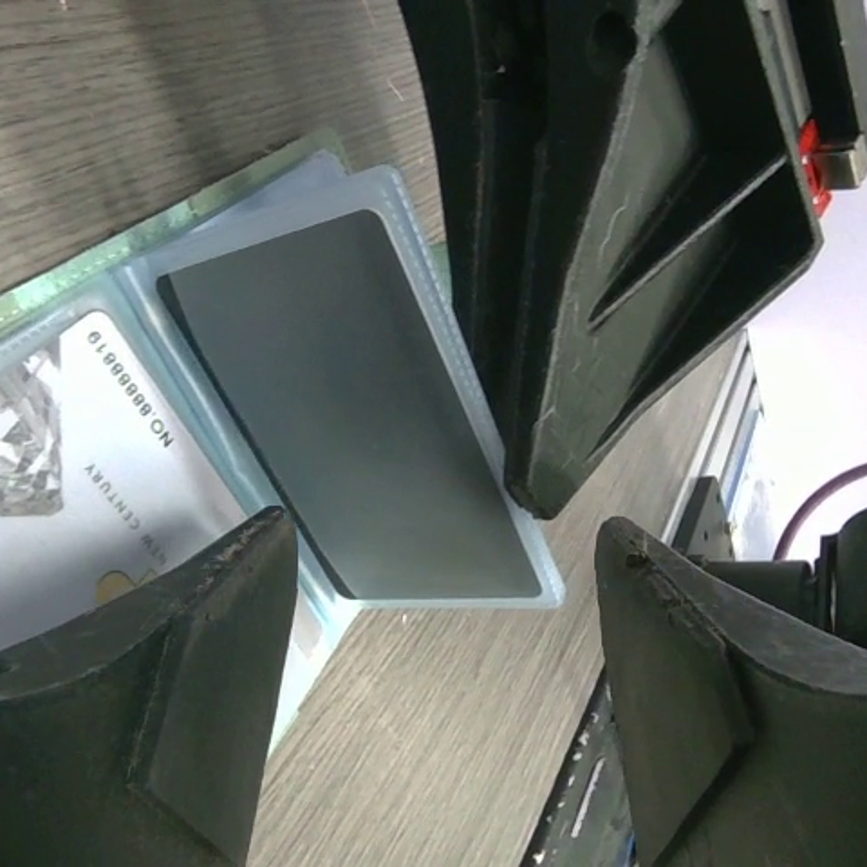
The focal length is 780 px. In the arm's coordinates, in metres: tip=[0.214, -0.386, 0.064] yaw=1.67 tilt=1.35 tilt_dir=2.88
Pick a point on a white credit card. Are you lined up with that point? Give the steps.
White credit card: at (55, 495)
Where the gripper would land if lowered straight down: (444, 531)
Offset right in the image ≈ -0.055 m
Offset up in the image ≈ 0.001 m
Image right, in the arm's axes = (cos(yaw), sin(yaw)) = (cos(1.67), sin(1.67)) = (-0.099, 0.995)
Image up, in the arm's axes = (-sin(yaw), cos(yaw)) = (-0.995, -0.099)
Move = offset right × image right + offset up × image up = -0.055 × (-0.099, 0.995) + 0.001 × (-0.995, -0.099) = (0.004, -0.055) m
Target = tip + move = (0.214, -0.386) + (0.004, -0.055) = (0.218, -0.441) m
Length of the move = √(0.004² + (-0.055)²) = 0.055 m
Lined up (within 0.02 m)? 0.055 ≥ 0.02, so no
